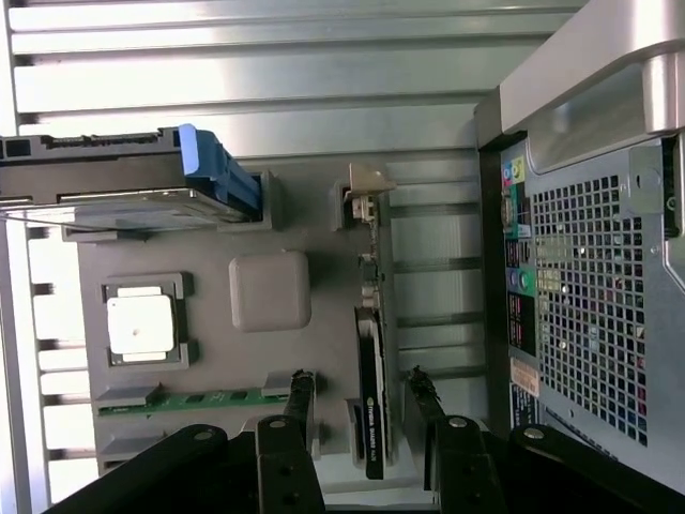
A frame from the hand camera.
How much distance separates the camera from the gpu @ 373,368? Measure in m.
0.223 metres.

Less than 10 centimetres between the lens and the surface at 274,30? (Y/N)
N.

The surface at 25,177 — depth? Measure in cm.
14.2 centimetres.

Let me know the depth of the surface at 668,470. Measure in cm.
15.5 centimetres.

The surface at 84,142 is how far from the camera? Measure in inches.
5.7 inches.

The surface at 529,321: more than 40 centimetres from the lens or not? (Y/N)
N.

